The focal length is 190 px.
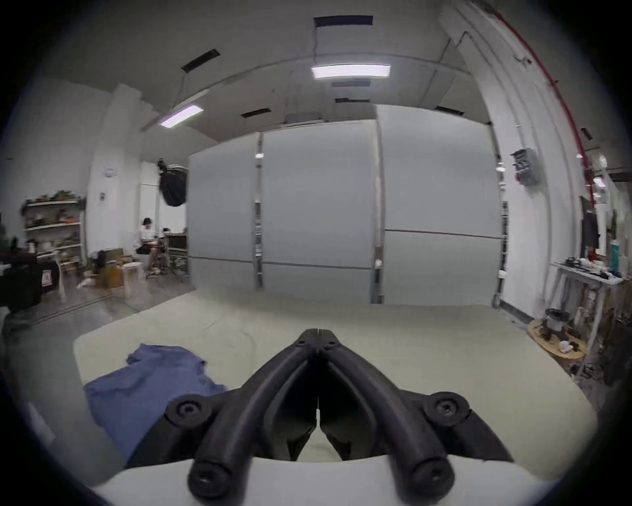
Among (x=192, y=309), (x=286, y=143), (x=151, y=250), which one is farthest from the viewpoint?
(x=151, y=250)

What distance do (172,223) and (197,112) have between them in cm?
331.4

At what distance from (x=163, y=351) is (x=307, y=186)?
1432 millimetres

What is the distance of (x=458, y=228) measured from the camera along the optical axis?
1.217 metres

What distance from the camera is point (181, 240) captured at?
3.334 meters

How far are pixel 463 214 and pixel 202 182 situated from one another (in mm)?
2505

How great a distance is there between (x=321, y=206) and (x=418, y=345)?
1.187 metres

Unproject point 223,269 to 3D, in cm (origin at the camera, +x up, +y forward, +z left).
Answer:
(-16.4, 174.3, 92.6)

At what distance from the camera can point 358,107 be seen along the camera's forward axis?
512.1cm

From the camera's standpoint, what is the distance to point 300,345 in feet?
0.287

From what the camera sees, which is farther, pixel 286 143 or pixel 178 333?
pixel 286 143

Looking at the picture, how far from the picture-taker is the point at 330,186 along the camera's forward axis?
142.9 cm

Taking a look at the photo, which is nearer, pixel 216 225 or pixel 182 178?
pixel 216 225

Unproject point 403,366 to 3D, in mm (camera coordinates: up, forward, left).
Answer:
(-373, 500, -288)

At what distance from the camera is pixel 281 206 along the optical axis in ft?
5.050

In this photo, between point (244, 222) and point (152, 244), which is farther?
point (152, 244)

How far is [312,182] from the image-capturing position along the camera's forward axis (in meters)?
1.457

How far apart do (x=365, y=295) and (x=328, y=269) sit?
14.53 inches

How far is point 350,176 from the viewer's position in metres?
1.385

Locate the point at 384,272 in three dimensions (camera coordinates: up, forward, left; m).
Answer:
(-0.150, 1.393, -0.537)

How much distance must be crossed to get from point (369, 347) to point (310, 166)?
1.364 meters

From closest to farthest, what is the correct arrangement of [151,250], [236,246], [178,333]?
[178,333]
[236,246]
[151,250]

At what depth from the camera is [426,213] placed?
126.8cm
